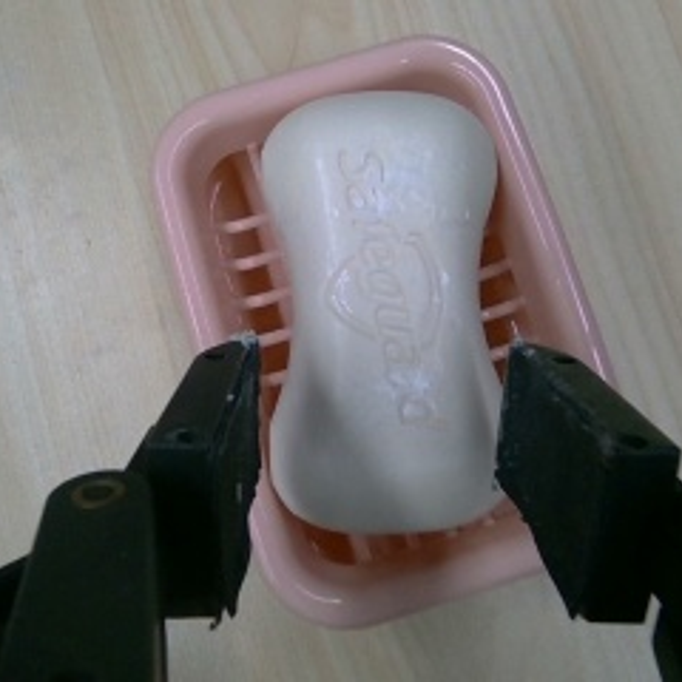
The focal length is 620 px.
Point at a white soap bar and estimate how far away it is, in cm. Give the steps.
Position in the image: (376, 157)
Edges: (378, 92), (384, 532)
Apparent size = sqrt((384 - 378)^2 + (532 - 92)^2) = 440 px
True size: about 8.9 cm
Depth = focal length * true size / apparent size = 620 * 8.9 / 440 = 12.5 cm
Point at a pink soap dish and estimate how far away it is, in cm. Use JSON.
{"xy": [353, 581], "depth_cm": 12.9}
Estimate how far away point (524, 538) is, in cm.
13.0
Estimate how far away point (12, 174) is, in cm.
17.4
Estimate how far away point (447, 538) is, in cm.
13.3
